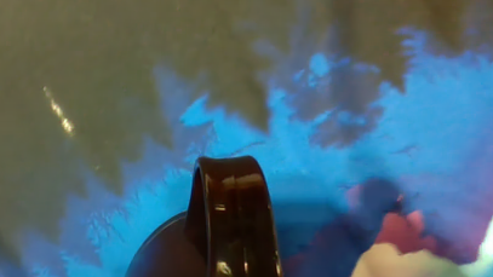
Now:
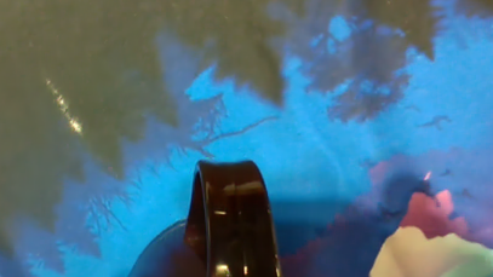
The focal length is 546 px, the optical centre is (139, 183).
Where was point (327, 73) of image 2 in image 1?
[308, 104]
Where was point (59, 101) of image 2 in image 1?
[64, 124]
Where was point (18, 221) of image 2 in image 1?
[26, 233]
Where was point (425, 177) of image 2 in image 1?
[397, 198]
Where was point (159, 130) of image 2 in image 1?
[156, 152]
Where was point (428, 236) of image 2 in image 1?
[400, 252]
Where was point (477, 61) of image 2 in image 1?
[444, 95]
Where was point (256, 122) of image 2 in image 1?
[244, 147]
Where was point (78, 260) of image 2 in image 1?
[79, 270]
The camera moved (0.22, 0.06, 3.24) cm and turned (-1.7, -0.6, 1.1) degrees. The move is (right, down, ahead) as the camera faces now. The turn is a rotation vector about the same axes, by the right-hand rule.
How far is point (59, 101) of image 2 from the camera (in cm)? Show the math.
In image 1: (64, 124)
Lens distortion: small
Without the rotation = (64, 124) rotated by (1.7, 0.6, -1.1) degrees = (68, 109)
Parallax in x = 68 - 59 = 9 px, too small to triangulate
Estimated depth: about 33.2 cm
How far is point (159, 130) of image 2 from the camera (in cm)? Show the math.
In image 1: (156, 152)
Lens distortion: small
Without the rotation = (156, 152) rotated by (1.7, 0.6, -1.1) degrees = (161, 135)
Parallax in y = 135 - 130 = 5 px, too small to triangulate
Estimated depth: about 33.5 cm
